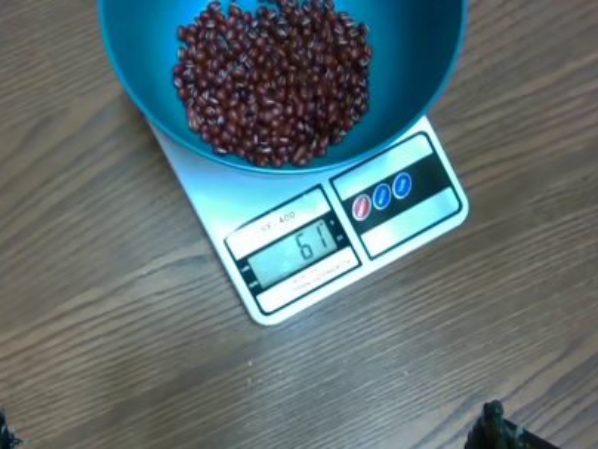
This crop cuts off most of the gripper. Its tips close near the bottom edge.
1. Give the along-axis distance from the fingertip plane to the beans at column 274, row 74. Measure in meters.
0.223 meters
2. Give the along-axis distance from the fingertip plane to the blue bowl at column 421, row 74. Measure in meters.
0.189 meters
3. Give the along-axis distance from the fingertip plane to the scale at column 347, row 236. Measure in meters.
0.200 meters
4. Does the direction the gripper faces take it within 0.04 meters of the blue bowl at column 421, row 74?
No
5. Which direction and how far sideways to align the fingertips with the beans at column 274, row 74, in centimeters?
Right: 1.6 centimeters
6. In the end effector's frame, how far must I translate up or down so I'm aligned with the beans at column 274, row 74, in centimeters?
Up: 5.1 centimeters
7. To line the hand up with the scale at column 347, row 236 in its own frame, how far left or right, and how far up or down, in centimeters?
Right: 6.1 centimeters, then down: 3.9 centimeters
